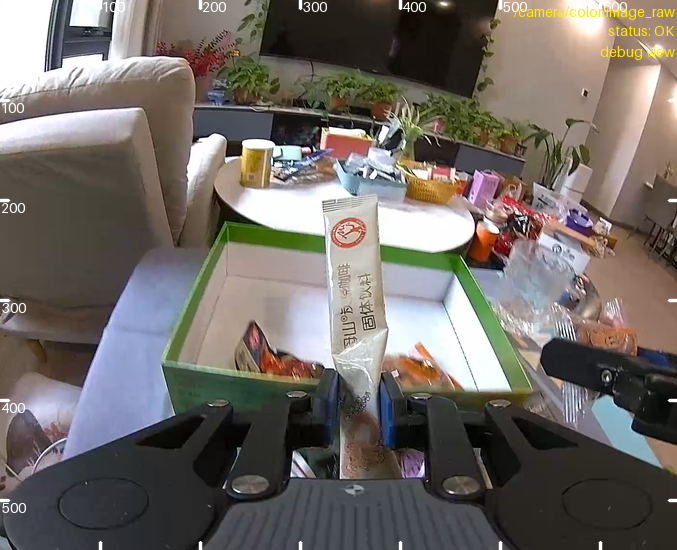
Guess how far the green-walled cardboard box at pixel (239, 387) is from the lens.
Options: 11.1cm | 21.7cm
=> 21.7cm
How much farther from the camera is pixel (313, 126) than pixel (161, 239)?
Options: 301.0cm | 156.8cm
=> 156.8cm
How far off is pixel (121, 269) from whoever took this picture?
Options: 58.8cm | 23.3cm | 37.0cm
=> 58.8cm
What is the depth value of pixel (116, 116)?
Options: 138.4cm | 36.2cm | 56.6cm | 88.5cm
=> 36.2cm
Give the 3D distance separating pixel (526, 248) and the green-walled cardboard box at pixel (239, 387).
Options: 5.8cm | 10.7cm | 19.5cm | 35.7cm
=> 35.7cm
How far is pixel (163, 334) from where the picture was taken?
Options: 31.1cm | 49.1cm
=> 31.1cm
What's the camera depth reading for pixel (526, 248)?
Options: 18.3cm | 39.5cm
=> 39.5cm
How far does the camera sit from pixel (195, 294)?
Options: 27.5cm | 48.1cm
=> 27.5cm
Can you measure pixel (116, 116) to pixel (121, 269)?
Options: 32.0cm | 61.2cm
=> 32.0cm
